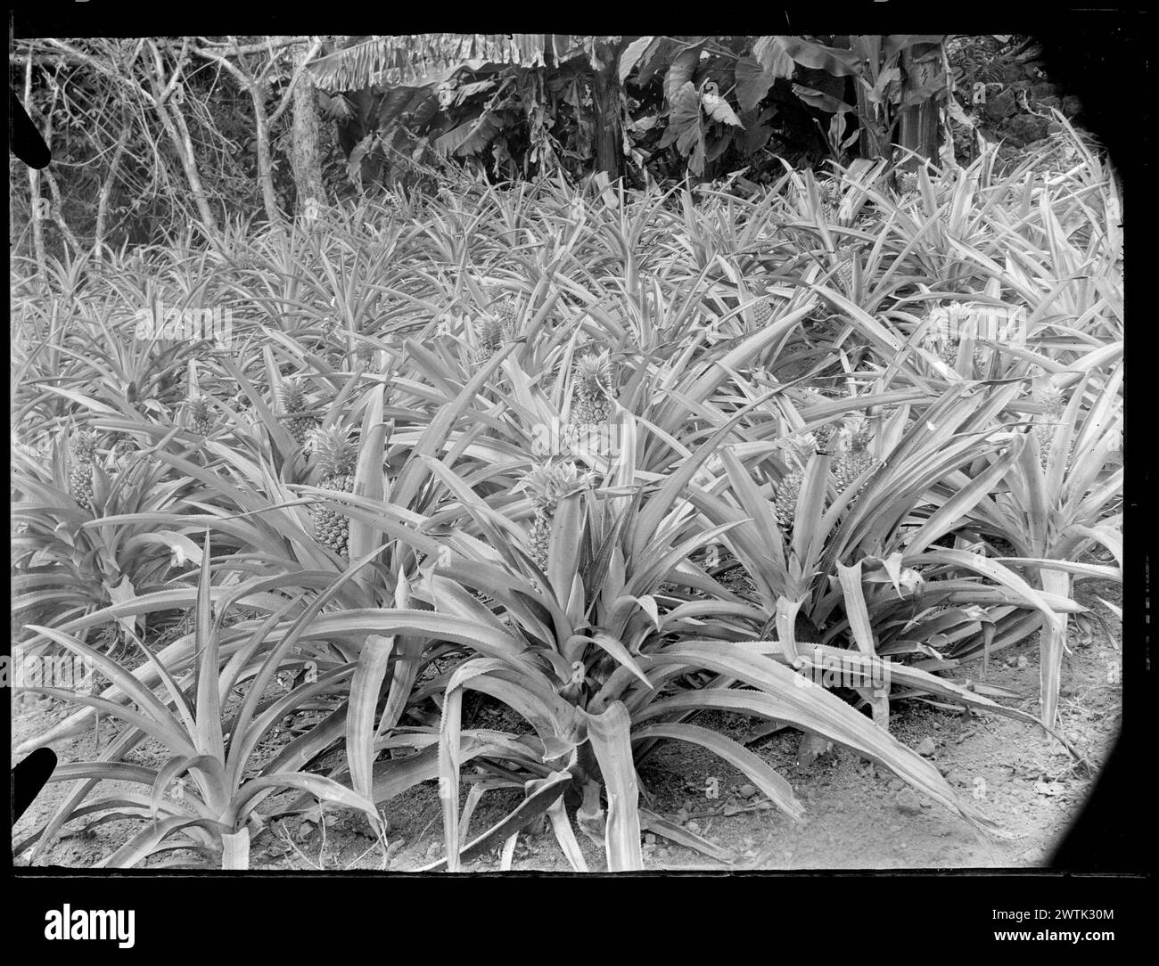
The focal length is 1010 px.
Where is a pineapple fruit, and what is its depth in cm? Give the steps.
Location: (332, 478)
Edges: (332, 426), (334, 552)
Size in pixels = √((334 − 332)² + (552 − 426)²) = 126 px
Actual size ≈ 25.0 cm
Depth = focal length × actual size ÷ size in pixels = 1010 × 25.0 ÷ 126 = 200.4 cm
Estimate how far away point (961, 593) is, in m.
1.985
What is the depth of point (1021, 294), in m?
2.123
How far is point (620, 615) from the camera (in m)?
1.913
